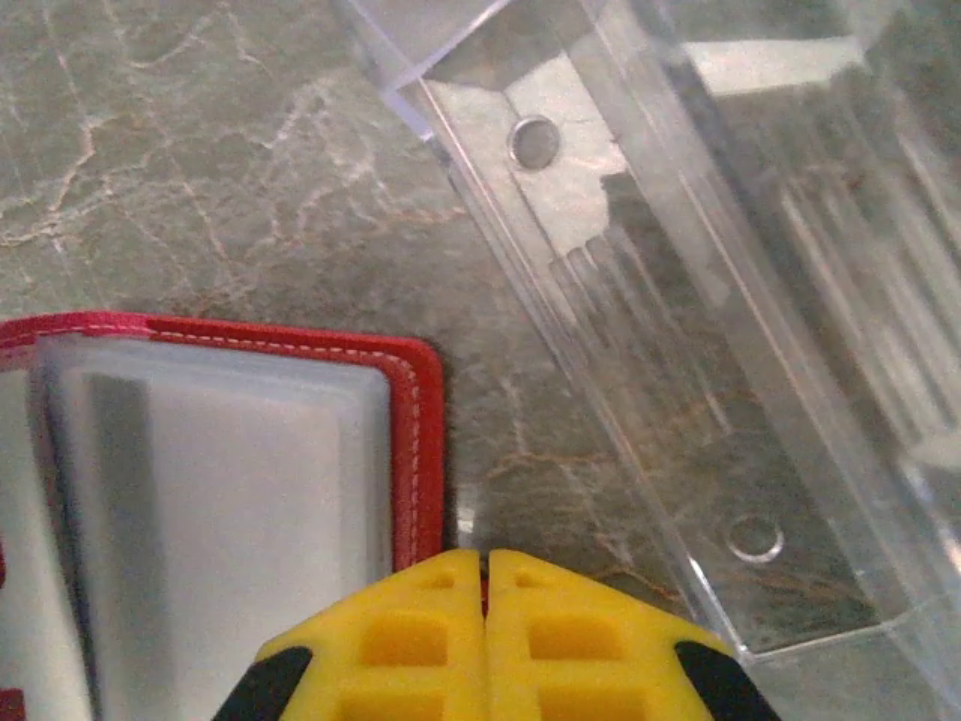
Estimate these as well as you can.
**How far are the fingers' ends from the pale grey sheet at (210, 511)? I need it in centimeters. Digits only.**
5.1

